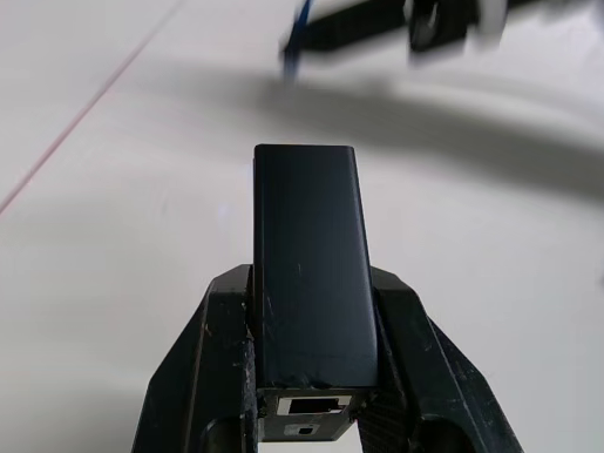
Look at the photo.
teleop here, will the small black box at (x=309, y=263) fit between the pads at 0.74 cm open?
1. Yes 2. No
2
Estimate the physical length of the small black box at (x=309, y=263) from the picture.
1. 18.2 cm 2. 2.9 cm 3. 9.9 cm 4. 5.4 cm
4
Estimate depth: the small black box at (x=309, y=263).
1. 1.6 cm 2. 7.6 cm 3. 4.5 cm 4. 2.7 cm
2
